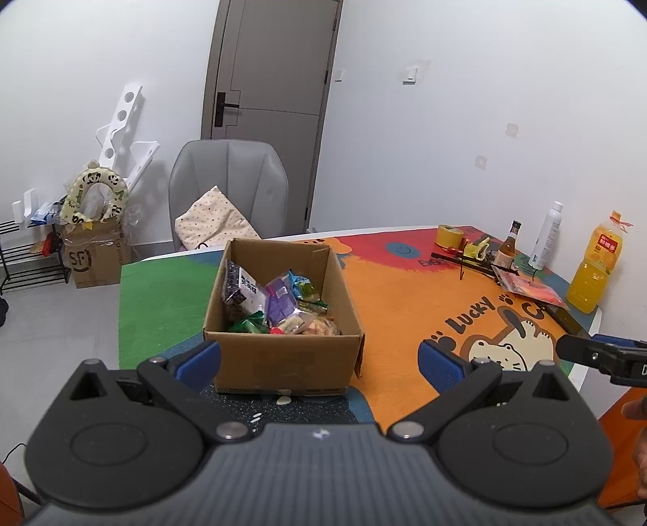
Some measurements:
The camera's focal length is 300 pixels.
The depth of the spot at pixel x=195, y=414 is 6.3 cm.
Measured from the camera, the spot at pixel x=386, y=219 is 162.1 cm away.
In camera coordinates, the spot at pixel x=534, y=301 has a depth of 61.1 cm.
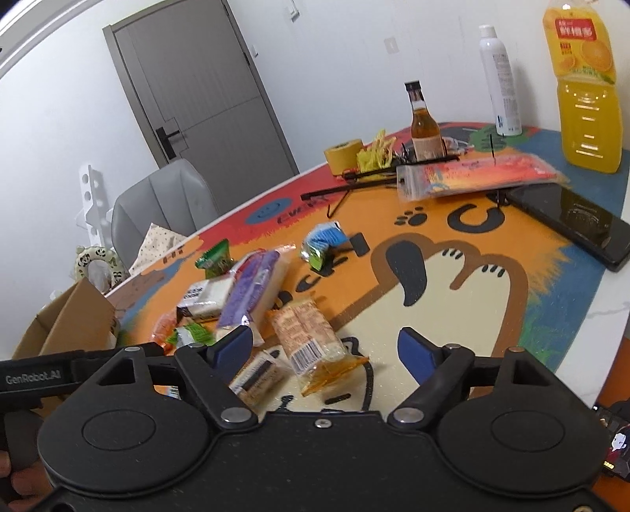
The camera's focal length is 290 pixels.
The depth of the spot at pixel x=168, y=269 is 49.2 cm.
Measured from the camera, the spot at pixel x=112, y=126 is 140.9 cm away.
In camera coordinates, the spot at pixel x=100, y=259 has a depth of 136.6 cm.
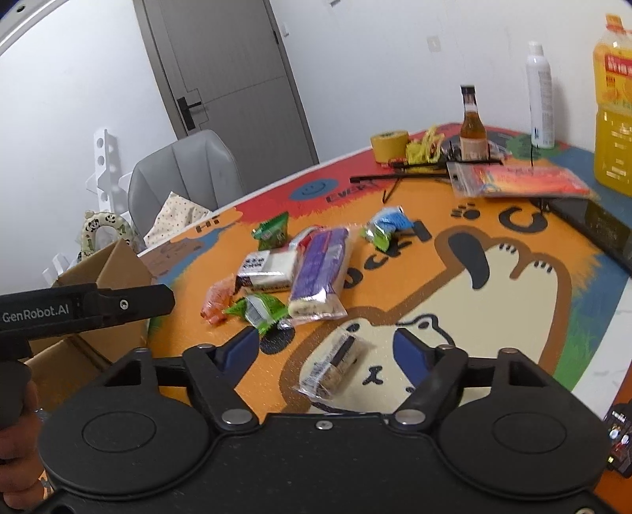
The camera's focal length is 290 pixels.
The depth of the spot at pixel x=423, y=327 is 23.1 cm.
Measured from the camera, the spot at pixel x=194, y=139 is 101.6 cm away.
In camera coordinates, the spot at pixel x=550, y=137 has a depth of 45.1 cm.
